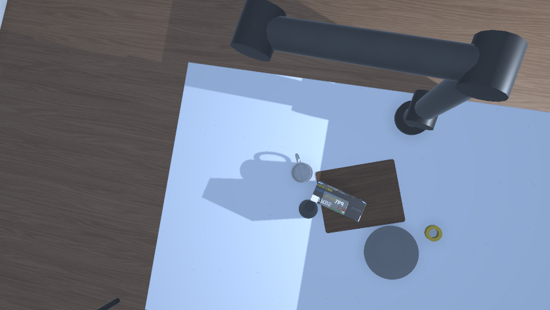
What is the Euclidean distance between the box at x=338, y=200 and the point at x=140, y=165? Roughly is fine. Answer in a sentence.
Taking depth into account, the box at x=338, y=200 and the point at x=140, y=165 are 1.4 meters apart.
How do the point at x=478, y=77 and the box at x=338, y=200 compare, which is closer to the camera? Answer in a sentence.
Checking the point at x=478, y=77 against the box at x=338, y=200, the one with less depth is the point at x=478, y=77.
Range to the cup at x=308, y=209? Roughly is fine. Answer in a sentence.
From the lens, the cup at x=308, y=209 is about 1.4 meters away.
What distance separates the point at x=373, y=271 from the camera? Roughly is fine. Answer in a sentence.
The distance from the camera to the point at x=373, y=271 is 1.4 meters.
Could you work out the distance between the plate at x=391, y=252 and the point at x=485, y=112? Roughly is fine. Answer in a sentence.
The Euclidean distance from the plate at x=391, y=252 to the point at x=485, y=112 measures 0.6 meters.
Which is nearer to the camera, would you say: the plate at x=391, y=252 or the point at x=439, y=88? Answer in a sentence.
In this photo, of the plate at x=391, y=252 and the point at x=439, y=88, the one closer to the camera is the point at x=439, y=88.
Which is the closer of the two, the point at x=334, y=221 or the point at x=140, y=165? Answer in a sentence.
Of the point at x=334, y=221 and the point at x=140, y=165, the lower depth value goes to the point at x=334, y=221.
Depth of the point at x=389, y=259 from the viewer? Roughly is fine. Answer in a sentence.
The point at x=389, y=259 appears at a camera distance of 1.4 meters.
